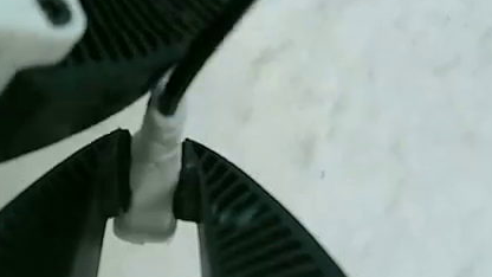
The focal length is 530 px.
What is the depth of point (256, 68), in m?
0.24
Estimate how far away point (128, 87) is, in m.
0.09
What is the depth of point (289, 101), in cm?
23.3
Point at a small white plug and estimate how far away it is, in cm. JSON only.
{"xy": [149, 221], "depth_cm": 12.5}
